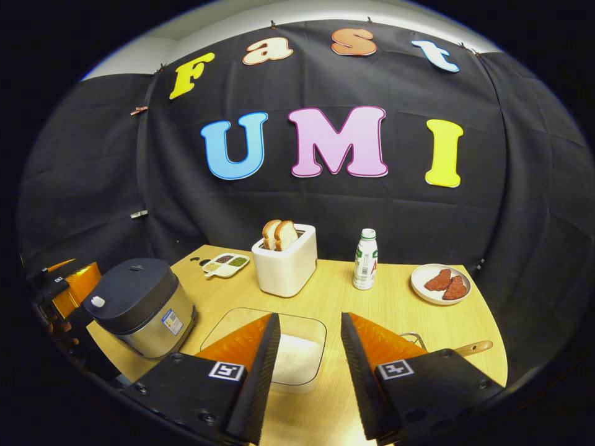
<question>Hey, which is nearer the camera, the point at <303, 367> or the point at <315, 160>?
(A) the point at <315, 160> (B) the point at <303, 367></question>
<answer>B</answer>
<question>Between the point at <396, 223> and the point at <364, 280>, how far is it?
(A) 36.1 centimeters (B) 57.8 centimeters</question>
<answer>A</answer>
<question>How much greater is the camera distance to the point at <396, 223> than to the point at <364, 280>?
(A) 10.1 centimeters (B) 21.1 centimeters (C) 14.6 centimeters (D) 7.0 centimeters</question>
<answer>B</answer>
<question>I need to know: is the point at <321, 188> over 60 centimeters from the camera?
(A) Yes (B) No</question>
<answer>A</answer>
